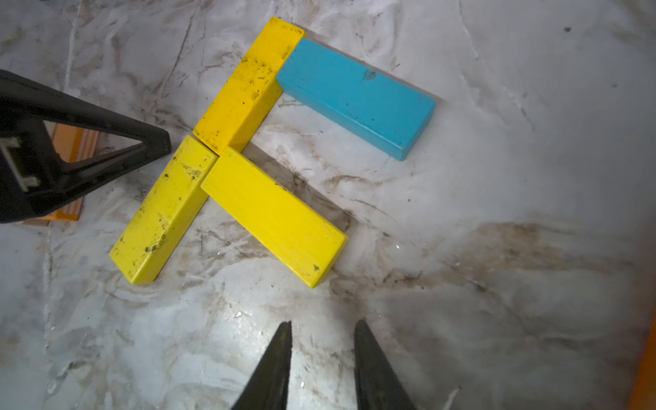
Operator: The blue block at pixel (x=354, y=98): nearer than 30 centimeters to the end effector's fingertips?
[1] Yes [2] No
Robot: [1] Yes
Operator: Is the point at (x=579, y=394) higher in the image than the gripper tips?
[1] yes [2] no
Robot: [2] no
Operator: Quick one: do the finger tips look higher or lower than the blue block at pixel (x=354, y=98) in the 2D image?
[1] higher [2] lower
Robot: [2] lower
